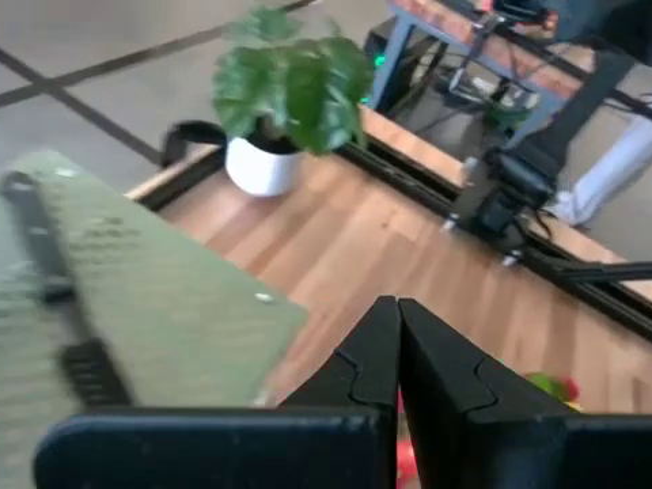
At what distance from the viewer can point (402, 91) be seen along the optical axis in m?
2.34

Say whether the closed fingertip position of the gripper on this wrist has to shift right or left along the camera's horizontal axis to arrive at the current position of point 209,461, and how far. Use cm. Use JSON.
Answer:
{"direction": "left", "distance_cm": 2.7}

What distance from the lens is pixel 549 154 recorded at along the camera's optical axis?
1.929 feet

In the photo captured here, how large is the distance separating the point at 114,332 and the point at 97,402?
0.04m

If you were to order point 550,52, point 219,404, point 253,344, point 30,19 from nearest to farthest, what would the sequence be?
point 219,404 → point 253,344 → point 550,52 → point 30,19

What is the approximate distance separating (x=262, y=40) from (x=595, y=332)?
1.974ft

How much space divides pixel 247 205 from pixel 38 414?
39.7 centimetres

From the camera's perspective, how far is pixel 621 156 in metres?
2.01

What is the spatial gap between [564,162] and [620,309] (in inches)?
10.13

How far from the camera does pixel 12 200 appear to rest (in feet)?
0.97

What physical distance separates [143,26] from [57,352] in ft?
10.21

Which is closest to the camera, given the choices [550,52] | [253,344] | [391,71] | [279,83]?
[253,344]

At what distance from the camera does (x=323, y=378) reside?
66 millimetres

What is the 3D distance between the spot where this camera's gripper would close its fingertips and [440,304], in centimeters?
48.5

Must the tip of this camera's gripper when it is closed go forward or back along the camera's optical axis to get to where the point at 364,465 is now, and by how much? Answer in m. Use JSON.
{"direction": "back", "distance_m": 0.073}

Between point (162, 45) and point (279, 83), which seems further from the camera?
point (162, 45)

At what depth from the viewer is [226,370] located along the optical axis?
0.27 m

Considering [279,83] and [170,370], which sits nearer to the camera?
[170,370]

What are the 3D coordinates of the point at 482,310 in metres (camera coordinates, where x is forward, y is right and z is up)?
(0.586, 0.214, -0.090)

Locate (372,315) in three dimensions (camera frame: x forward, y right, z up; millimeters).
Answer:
(93, 10, -15)

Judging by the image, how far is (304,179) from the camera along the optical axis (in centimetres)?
66.4

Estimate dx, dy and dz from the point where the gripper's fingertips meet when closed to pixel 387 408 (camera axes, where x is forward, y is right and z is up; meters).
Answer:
(-0.051, -0.009, -0.002)

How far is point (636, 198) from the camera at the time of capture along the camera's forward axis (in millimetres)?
2993

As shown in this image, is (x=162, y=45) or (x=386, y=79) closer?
(x=386, y=79)

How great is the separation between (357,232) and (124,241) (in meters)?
0.36

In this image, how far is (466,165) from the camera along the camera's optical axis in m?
0.81

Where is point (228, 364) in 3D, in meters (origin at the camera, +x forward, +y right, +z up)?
(0.270, -0.059, -0.073)
